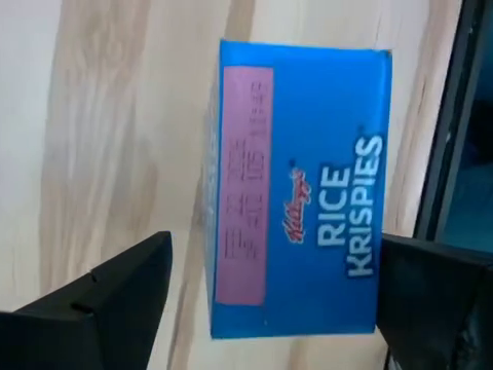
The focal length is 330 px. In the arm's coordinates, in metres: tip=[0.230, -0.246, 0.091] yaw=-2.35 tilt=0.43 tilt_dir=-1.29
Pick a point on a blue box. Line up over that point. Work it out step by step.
Blue box: at (298, 190)
Where the gripper would land: (257, 245)
Error right in the picture ≈ -0.002 m
Error up in the picture ≈ 0.018 m
Picture right, in the arm's axes = (cos(yaw), sin(yaw)) = (cos(-2.35), sin(-2.35)) = (-0.703, -0.711)
Picture up, in the arm's axes = (-sin(yaw), cos(yaw)) = (0.711, -0.703)
Move = error right · picture right + error up · picture up = -0.002 · (-0.703, -0.711) + 0.018 · (0.711, -0.703) = (0.014, -0.011) m
Goal = tip + move = (0.230, -0.246) + (0.014, -0.011) = (0.244, -0.257) m
Length of the move = √(0.014² + (-0.011)²) = 0.018 m
Lined up already (within 0.02 m)? 0.018 < 0.02, so yes
